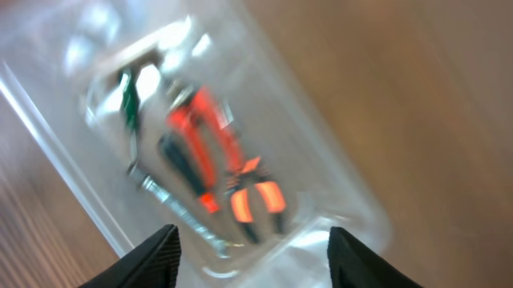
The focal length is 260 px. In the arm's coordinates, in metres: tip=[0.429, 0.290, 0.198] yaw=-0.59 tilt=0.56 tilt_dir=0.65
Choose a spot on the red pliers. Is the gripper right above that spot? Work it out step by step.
Red pliers: at (215, 132)
Spot straight below the gripper: (218, 189)
Offset right in the image: about -0.006 m
Offset up in the image: about 0.070 m
Image right, in the arm's axes = (cos(yaw), sin(yaw)) = (cos(-0.59), sin(-0.59)) = (0.831, -0.556)
Image up, in the arm's axes = (-sin(yaw), cos(yaw)) = (0.556, 0.831)
Move = offset right * image right + offset up * image up = -0.006 * (0.831, -0.556) + 0.070 * (0.556, 0.831) = (0.034, 0.062) m
Target = tip + move = (0.429, 0.290) + (0.034, 0.062) = (0.463, 0.352) m
Length of the move = sqrt(0.034^2 + 0.062^2) = 0.071 m
Lined up (within 0.02 m)? 0.071 >= 0.02, so no
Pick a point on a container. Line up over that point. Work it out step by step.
Container: at (73, 169)
Spot straight below the gripper: (218, 189)
Offset right in the image: about -0.160 m
Offset up in the image: about 0.024 m
Image right, in the arm's axes = (cos(yaw), sin(yaw)) = (cos(-0.59), sin(-0.59)) = (0.831, -0.556)
Image up, in the arm's axes = (-sin(yaw), cos(yaw)) = (0.556, 0.831)
Move = offset right * image right + offset up * image up = -0.160 * (0.831, -0.556) + 0.024 * (0.556, 0.831) = (-0.120, 0.109) m
Target = tip + move = (0.429, 0.290) + (-0.120, 0.109) = (0.309, 0.399) m
Length of the move = sqrt((-0.120)^2 + 0.109^2) = 0.162 m
Lined up to begin with (within 0.02 m)? 0.162 >= 0.02, so no
